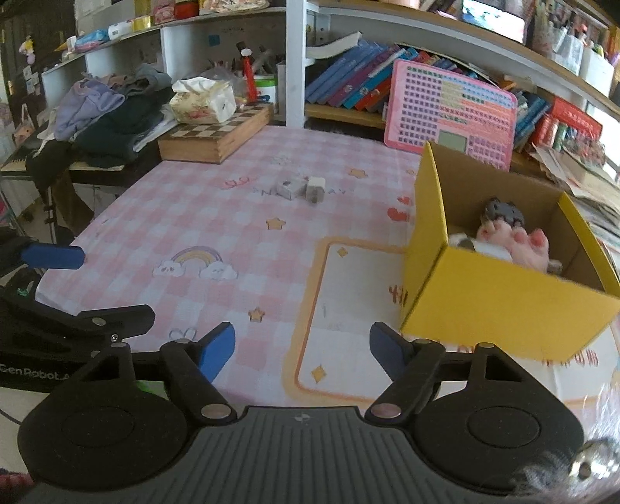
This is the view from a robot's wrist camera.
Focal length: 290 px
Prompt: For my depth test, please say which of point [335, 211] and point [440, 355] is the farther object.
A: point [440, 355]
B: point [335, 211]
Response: B: point [335, 211]

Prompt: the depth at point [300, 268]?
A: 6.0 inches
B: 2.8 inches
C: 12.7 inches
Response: C: 12.7 inches

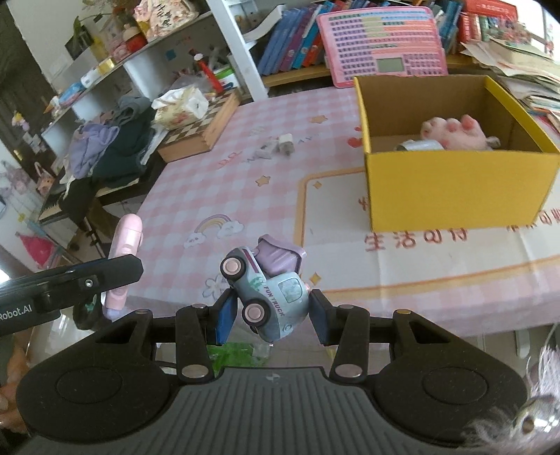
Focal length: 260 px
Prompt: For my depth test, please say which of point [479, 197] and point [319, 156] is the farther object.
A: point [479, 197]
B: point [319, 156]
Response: B: point [319, 156]

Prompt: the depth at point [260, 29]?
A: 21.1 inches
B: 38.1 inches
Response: A: 21.1 inches

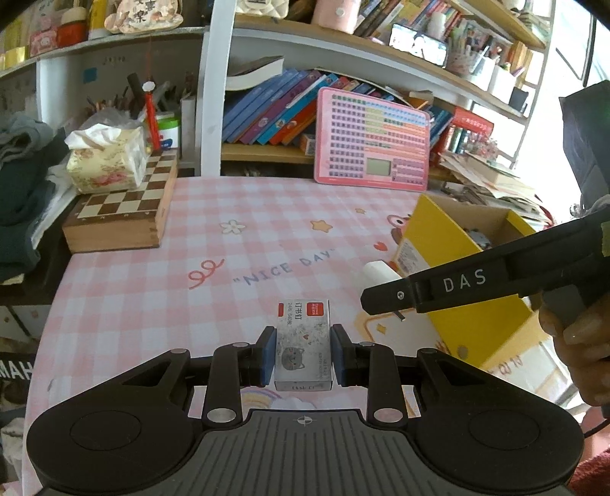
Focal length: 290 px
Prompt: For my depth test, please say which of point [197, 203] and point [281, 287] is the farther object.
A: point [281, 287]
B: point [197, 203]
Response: B: point [197, 203]

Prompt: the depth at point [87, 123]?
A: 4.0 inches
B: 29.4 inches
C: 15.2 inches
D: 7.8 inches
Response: C: 15.2 inches

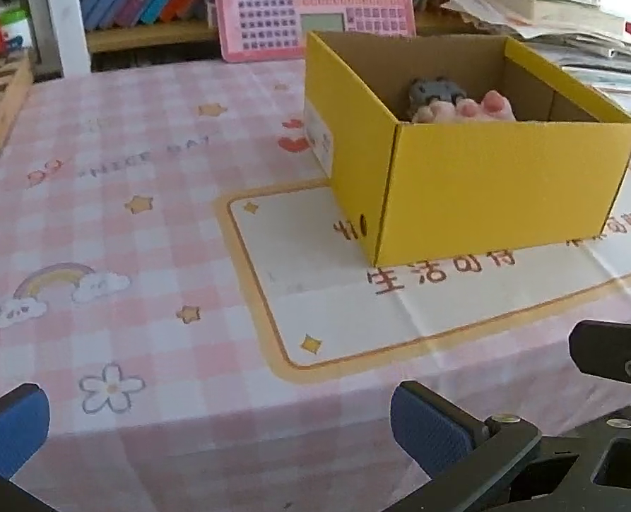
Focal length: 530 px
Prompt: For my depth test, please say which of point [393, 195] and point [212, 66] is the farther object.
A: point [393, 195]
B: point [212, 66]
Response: B: point [212, 66]

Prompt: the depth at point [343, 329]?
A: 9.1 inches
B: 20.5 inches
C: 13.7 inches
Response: C: 13.7 inches

